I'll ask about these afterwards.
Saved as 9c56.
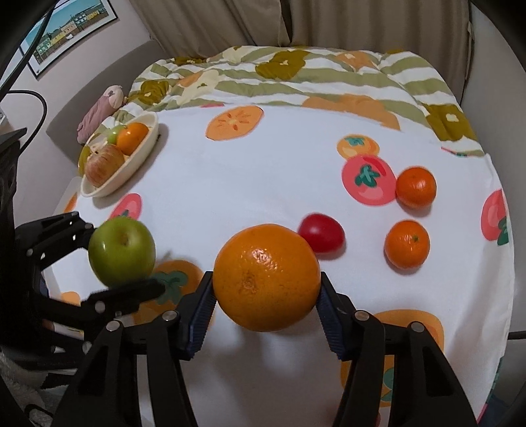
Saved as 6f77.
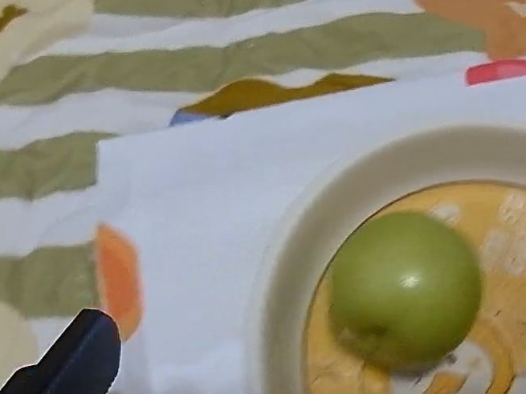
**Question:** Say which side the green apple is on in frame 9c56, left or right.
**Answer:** Left

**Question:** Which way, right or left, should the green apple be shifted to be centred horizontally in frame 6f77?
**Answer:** Left

